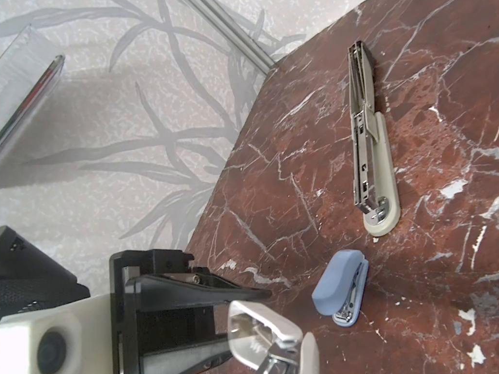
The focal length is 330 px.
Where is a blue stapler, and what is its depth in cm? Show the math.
Position in the image: (338, 293)
Endpoints: (332, 318), (346, 249)
Size in the image = sqrt((346 - 332)^2 + (318 - 249)^2) = 70 px
True size ≈ 5.7 cm
Distance = focal length * true size / size in the image = 330 * 5.7 / 70 = 26.9 cm
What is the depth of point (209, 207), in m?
0.685
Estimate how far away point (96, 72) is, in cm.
63.8
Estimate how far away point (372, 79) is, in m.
0.415
